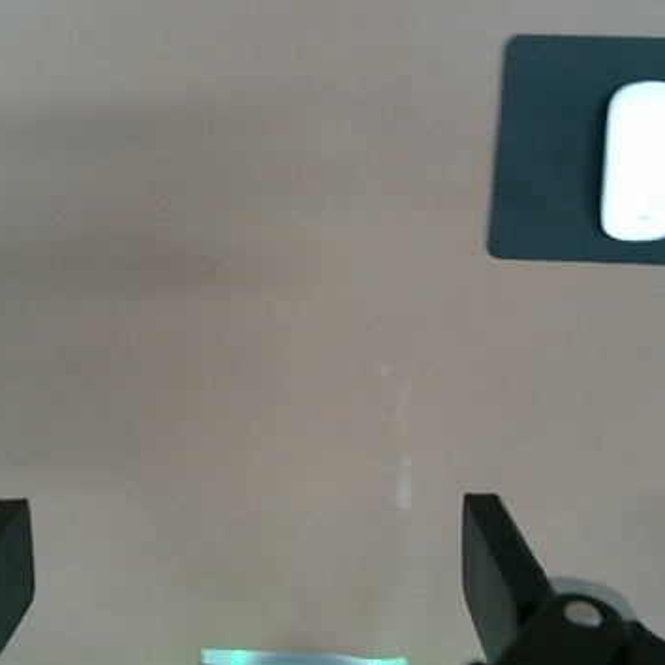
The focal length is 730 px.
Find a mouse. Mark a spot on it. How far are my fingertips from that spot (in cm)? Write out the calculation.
Where the fingertips would meet: at (251, 508), depth: about 16.4 cm
Mouse: at (652, 123), depth: about 48.6 cm
Forward = object depth - fingertip depth = 48.6 - 16.4 = 32.2 cm
Right of the fingertips: about 24.9 cm
Down from the fingertips: about -13.6 cm
Straight-line distance = sqrt(forward^2 + right^2 + down^2) = sqrt(32.2^2 + 24.9^2 + (-13.6)^2) = 42.9 cm
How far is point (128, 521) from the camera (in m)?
0.652
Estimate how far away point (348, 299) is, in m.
0.567
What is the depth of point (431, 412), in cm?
59.3
